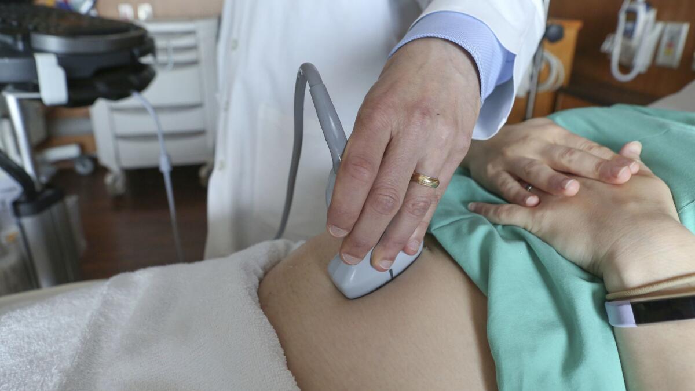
What's the distance from my viewpoint to the gray probe cable at column 326, row 127? Roughly is fine.
=> About 53 cm
